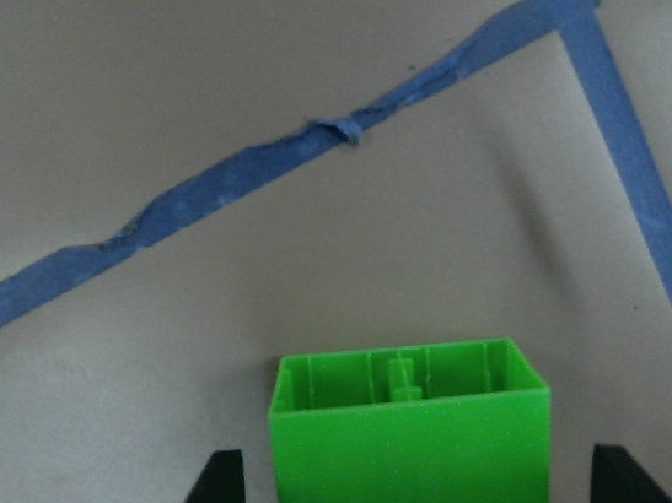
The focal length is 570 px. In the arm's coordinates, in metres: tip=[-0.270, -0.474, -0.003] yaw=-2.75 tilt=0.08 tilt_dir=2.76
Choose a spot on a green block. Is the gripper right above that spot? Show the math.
Green block: at (407, 445)
Where the gripper would land: (414, 460)
Gap right in the picture ~ -0.004 m
Gap up in the picture ~ 0.021 m
Picture right, in the arm's axes = (cos(yaw), sin(yaw)) = (cos(-2.75), sin(-2.75)) = (-0.924, -0.382)
Picture up, in the arm's axes = (-sin(yaw), cos(yaw)) = (0.382, -0.924)
Move = gap right * picture right + gap up * picture up = -0.004 * (-0.924, -0.382) + 0.021 * (0.382, -0.924) = (0.012, -0.018) m
New position = tip + move = (-0.270, -0.474) + (0.012, -0.018) = (-0.258, -0.492) m
Length of the move = sqrt(0.012**2 + (-0.018)**2) = 0.022 m
Lined up (within 0.02 m)? 0.022 >= 0.02, so no
